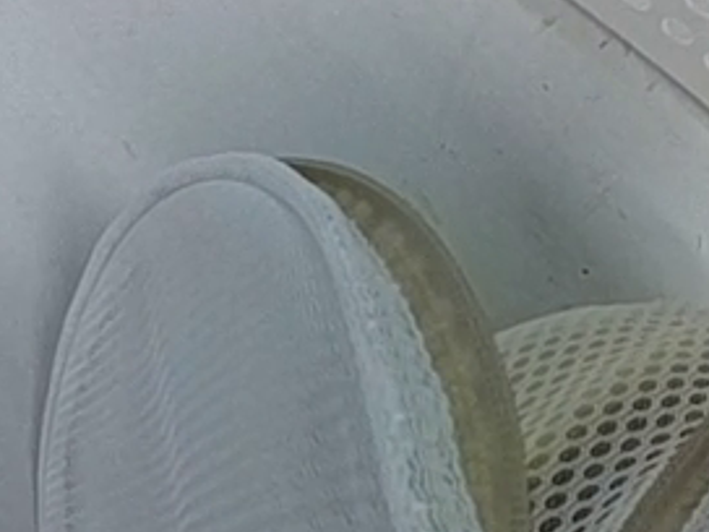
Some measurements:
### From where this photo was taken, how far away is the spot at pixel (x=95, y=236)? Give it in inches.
8.5 in

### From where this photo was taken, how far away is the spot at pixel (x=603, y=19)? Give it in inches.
9.5 in

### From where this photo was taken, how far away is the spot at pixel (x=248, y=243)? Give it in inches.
4.6 in

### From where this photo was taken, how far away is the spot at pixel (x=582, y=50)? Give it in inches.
9.6 in

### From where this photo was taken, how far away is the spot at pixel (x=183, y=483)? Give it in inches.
5.7 in

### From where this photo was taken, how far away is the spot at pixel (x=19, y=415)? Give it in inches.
8.0 in

